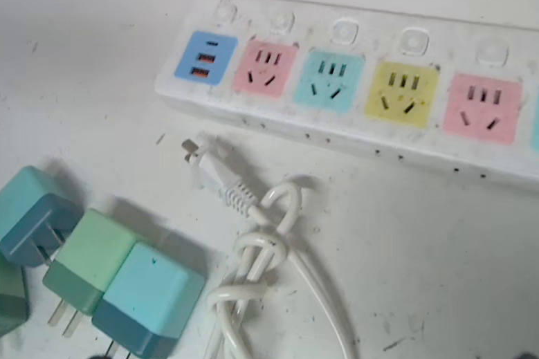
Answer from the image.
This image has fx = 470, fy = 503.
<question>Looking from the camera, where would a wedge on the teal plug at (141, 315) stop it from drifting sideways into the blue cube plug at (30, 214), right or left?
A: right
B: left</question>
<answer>B</answer>
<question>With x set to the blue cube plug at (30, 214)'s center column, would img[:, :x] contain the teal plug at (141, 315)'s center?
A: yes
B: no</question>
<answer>B</answer>
